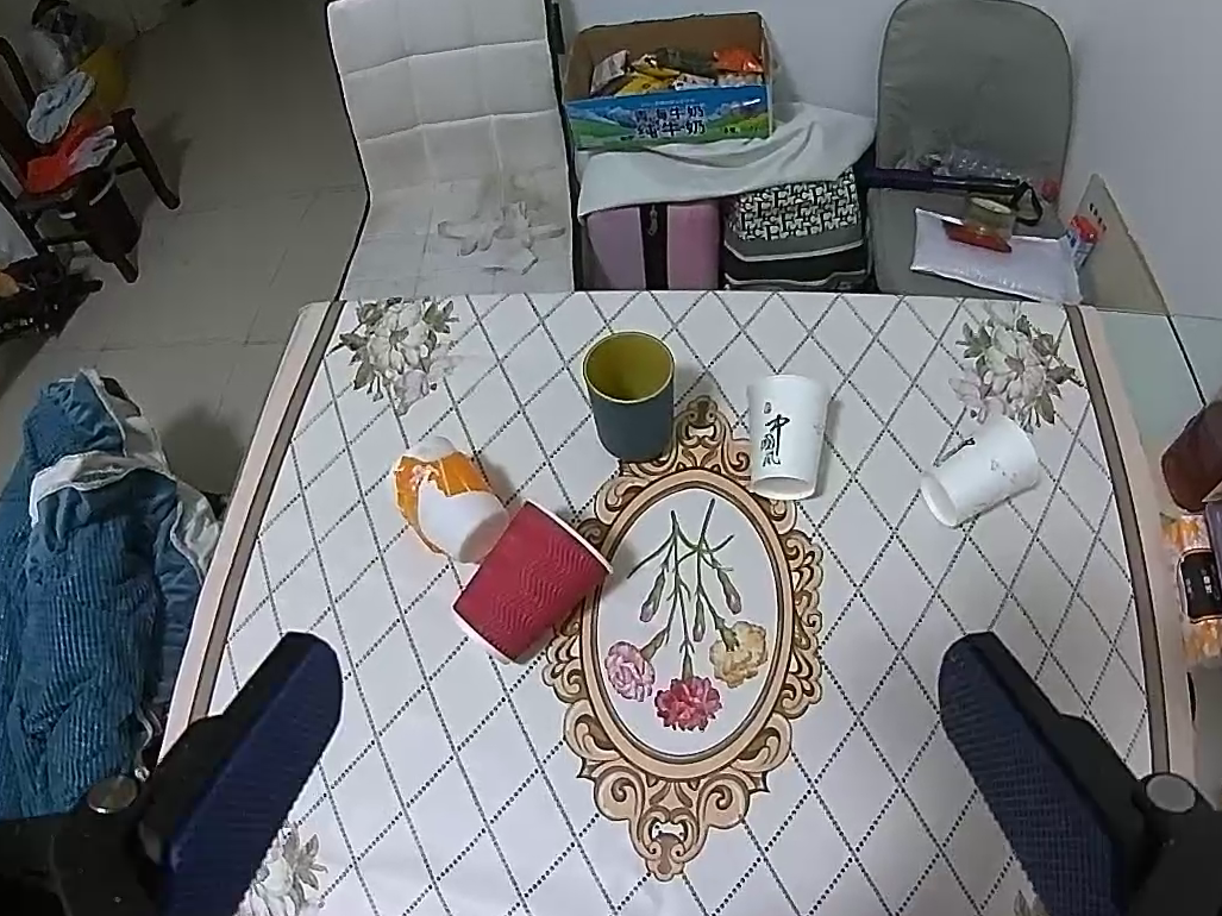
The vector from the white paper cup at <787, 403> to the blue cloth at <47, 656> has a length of 1083 mm.
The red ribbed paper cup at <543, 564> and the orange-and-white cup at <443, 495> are 107 mm apart.
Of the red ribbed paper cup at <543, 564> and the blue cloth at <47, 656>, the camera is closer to the red ribbed paper cup.
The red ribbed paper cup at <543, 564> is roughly 75 mm across.
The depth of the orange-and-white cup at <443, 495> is 570 mm.
